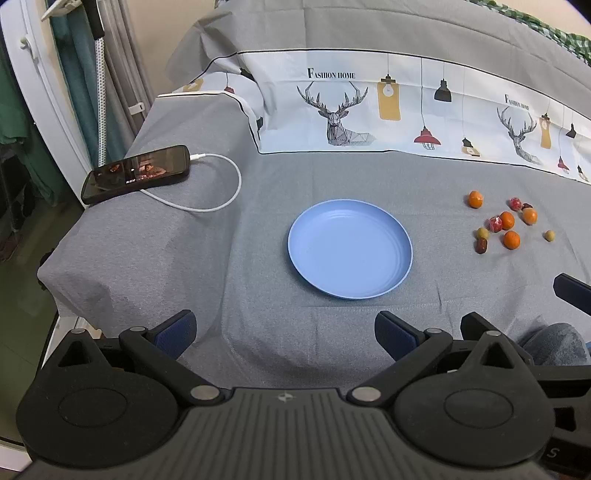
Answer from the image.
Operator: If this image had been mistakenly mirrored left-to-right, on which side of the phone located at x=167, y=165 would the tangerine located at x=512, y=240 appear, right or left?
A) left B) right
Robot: A
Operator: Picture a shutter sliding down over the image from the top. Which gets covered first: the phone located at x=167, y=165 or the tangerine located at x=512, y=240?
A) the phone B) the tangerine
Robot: A
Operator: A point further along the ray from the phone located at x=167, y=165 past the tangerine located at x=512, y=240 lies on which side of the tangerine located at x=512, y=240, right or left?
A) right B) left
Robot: A
